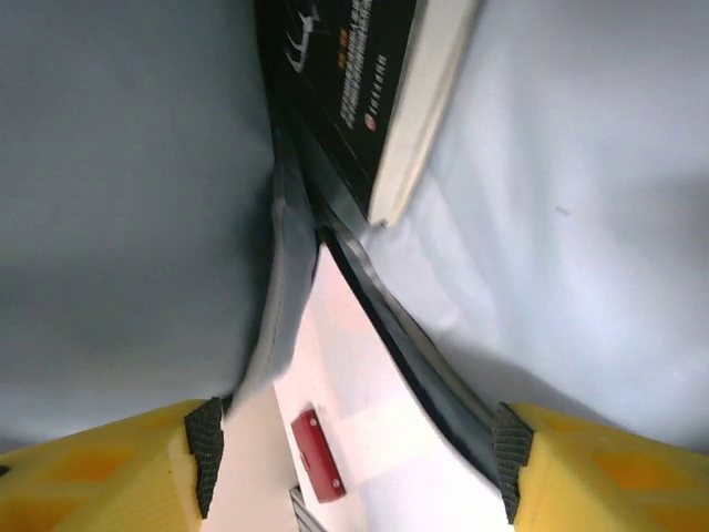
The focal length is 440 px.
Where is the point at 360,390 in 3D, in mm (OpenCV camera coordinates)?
(8, 114, 397)

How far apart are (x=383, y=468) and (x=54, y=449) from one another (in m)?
0.363

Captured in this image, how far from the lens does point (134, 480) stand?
0.199 ft

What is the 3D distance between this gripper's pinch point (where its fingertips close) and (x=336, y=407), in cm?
38.9

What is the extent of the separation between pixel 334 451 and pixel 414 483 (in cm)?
18.1

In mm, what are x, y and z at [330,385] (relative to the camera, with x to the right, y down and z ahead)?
(-23, 127, 463)

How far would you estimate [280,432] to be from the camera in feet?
2.488

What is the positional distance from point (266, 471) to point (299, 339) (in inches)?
13.90

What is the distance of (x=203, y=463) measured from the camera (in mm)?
84

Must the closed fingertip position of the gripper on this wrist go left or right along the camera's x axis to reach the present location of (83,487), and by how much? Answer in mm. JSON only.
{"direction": "left", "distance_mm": 39}

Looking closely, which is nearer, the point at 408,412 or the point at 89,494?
the point at 89,494

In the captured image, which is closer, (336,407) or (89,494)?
(89,494)

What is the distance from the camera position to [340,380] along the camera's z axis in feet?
1.437

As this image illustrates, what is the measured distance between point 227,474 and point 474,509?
554mm

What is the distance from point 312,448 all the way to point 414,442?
232 millimetres

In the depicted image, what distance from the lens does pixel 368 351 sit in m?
0.365

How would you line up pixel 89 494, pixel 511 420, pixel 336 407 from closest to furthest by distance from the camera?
pixel 89 494
pixel 511 420
pixel 336 407

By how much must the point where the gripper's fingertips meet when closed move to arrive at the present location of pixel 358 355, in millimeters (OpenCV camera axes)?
(4, 45, 292)

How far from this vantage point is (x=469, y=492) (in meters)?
0.280

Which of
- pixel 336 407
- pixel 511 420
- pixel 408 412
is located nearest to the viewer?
pixel 511 420

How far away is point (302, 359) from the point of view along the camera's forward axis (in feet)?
1.743

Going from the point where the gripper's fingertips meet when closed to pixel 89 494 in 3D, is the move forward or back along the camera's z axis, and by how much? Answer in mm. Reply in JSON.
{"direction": "back", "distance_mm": 36}

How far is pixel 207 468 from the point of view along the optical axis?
0.087 meters

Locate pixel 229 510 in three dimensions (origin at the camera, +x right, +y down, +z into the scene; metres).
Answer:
(-0.201, 0.401, 0.709)

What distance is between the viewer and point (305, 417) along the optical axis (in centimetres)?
53.2
